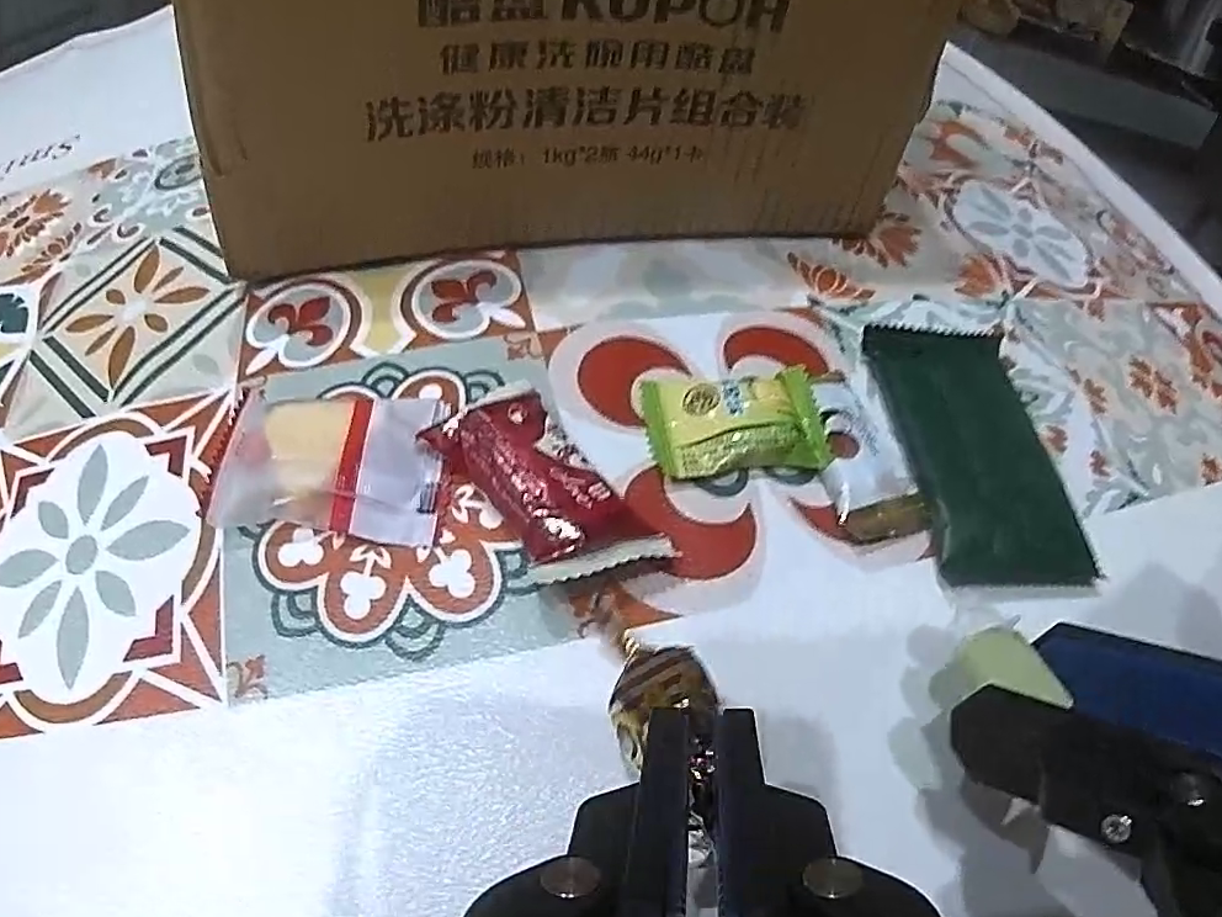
A horizontal scan of the image sees the red packet near (545, 484) before the light green packet near (733, 420). At which edge, right or left, does the scan finish?
right
Knock the light green packet near (733, 420) into the red packet near (545, 484): which way does the red packet near (545, 484) go on camera, right or left?
left
Rotate the picture 90 degrees clockwise: which edge, bottom or top, is the dark green packet near (972, 452) now closer to?
bottom
